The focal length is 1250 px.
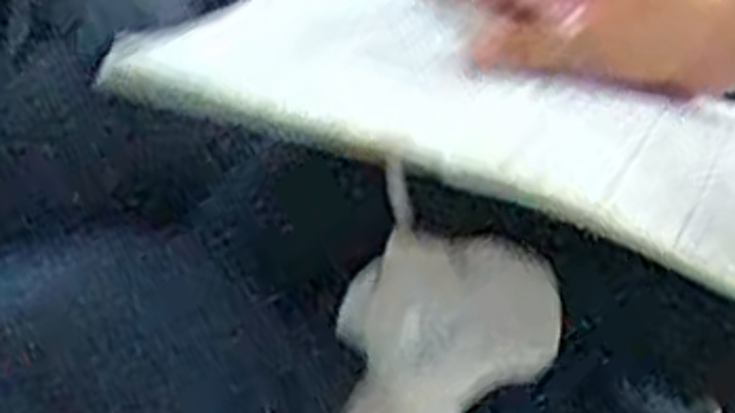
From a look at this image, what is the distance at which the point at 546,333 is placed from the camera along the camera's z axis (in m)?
0.511

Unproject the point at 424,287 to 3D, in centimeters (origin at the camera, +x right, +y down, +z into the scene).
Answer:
(2.5, 3.5, 54.3)

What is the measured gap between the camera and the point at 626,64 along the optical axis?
61.5 cm

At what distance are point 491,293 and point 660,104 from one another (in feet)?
0.452

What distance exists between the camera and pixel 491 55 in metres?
0.609

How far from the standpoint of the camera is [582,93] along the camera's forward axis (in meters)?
0.589

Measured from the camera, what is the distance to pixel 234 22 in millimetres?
599

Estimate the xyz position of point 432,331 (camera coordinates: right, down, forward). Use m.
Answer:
(0.027, 0.052, 0.524)

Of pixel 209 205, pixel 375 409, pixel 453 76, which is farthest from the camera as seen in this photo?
pixel 453 76

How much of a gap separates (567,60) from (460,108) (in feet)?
0.213

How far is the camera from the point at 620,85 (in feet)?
1.977

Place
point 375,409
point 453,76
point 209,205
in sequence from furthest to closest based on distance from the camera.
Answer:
point 453,76
point 209,205
point 375,409

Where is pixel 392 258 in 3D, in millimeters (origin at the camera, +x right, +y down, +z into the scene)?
(11, 23, 554)

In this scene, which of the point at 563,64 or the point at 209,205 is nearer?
the point at 209,205

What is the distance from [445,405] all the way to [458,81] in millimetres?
185

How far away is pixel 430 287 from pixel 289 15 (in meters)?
0.164

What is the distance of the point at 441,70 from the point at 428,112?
38mm

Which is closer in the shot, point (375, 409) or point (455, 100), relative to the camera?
point (375, 409)

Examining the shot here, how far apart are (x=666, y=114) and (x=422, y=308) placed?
0.156 meters

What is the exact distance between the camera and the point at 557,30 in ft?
2.006

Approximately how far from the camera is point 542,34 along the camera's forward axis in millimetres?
613

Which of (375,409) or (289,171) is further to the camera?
(289,171)

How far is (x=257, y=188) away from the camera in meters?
0.549
